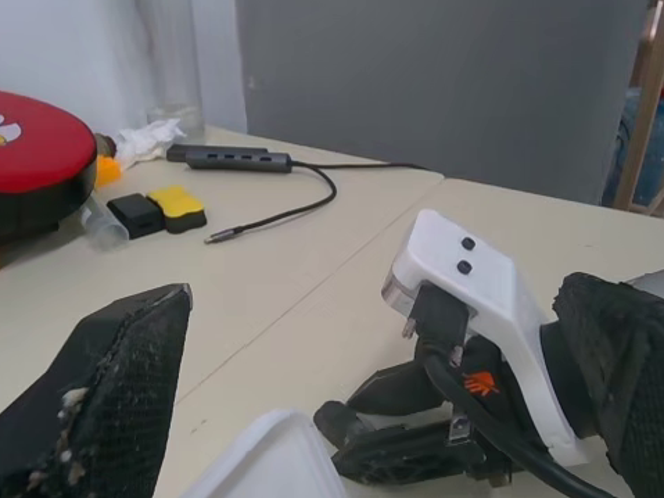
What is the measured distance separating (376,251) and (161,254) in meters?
0.182

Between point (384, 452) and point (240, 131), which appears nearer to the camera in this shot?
point (384, 452)

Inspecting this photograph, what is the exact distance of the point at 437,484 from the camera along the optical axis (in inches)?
9.99

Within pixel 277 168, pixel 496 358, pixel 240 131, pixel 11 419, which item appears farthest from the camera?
pixel 240 131

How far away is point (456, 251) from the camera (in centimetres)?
19.9

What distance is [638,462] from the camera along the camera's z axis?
0.078 metres

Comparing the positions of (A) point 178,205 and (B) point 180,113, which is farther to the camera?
(B) point 180,113

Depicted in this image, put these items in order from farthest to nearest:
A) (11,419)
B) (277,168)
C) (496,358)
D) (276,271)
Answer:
(277,168)
(276,271)
(496,358)
(11,419)

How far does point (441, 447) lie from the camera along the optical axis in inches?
8.47

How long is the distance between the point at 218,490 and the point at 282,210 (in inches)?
15.69

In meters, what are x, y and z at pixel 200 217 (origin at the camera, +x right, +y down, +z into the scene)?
(-0.121, -0.029, 0.504)

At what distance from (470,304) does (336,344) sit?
0.179m

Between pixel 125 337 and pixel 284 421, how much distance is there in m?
0.112

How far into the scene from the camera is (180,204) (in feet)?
1.672

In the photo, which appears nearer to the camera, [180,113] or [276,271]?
[276,271]

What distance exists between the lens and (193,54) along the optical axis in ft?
2.214

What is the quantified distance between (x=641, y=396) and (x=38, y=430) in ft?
0.256

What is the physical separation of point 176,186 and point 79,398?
0.502 meters

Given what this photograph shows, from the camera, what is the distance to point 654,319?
7.6 centimetres

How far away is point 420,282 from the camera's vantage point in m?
0.188

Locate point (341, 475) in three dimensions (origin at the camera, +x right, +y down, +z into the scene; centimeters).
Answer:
(0.5, 10.7, 25.7)

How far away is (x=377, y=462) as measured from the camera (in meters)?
0.239

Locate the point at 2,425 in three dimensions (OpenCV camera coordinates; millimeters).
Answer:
(-37, 20, 61)
